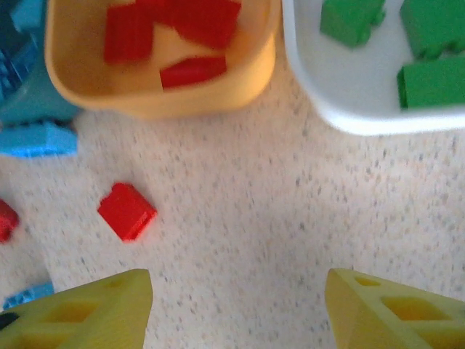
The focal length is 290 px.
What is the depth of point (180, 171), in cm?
23.1
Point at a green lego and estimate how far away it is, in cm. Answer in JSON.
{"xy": [347, 19], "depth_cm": 18.6}
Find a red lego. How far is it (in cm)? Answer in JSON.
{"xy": [126, 211], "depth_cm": 22.3}
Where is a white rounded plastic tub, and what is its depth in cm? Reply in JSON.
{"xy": [349, 83], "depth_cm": 20.0}
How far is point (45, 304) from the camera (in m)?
0.07
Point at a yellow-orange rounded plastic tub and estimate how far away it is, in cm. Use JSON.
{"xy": [92, 79], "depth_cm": 22.3}
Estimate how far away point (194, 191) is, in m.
0.23
